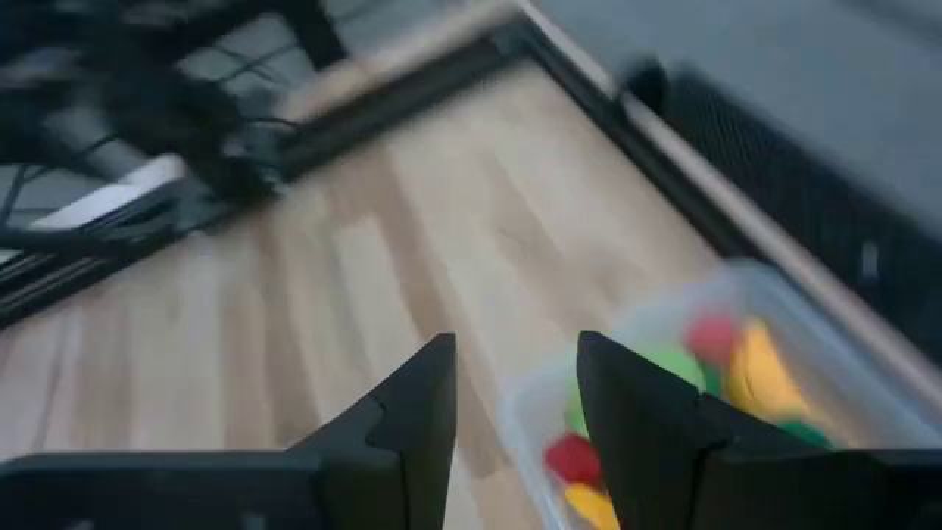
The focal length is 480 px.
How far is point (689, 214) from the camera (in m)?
0.361
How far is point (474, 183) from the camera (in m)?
0.453
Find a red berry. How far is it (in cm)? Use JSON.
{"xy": [570, 457], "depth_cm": 26.6}
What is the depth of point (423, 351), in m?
0.093
